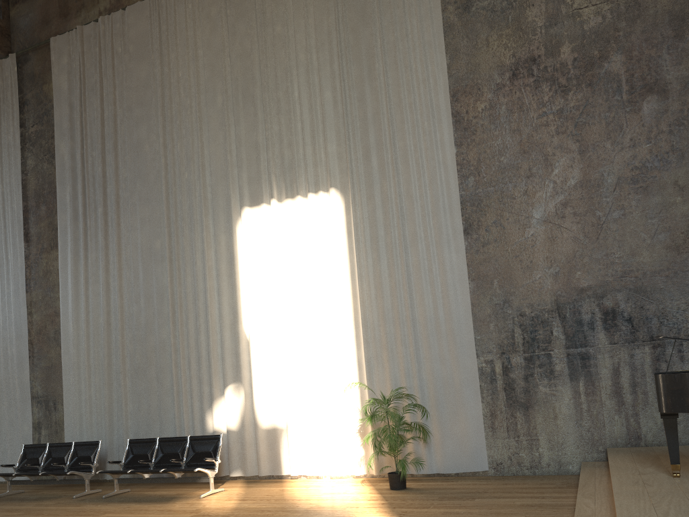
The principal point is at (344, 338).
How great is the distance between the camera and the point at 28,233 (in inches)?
469

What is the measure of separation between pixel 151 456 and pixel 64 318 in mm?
3731

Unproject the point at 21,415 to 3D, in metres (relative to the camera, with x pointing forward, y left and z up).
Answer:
(11.54, 6.30, -1.49)

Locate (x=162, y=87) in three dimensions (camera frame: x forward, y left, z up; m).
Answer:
(10.52, 3.24, 4.47)

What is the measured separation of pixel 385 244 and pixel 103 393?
19.1 feet

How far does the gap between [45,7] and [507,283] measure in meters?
10.9

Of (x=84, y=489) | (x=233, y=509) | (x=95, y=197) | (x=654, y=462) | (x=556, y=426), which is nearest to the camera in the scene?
(x=654, y=462)

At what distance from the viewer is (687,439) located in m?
7.27

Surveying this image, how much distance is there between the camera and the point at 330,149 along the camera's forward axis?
915 centimetres

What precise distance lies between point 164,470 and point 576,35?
8.27 meters

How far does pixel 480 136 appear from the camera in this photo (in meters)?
8.44

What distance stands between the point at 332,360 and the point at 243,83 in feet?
16.1

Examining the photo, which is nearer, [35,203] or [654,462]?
[654,462]

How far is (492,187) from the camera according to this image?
8334mm

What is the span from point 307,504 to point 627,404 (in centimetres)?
424

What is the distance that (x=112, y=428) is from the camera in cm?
1064

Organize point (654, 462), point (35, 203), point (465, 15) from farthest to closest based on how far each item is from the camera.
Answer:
point (35, 203) → point (465, 15) → point (654, 462)

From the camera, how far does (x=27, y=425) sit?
11.5 m

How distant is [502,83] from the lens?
8.34 meters

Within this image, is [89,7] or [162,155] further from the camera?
[89,7]

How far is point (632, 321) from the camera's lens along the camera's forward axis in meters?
7.57

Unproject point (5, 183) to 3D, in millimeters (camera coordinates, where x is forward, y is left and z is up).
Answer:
(11977, 6862, 3139)

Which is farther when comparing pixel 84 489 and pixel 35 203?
pixel 35 203
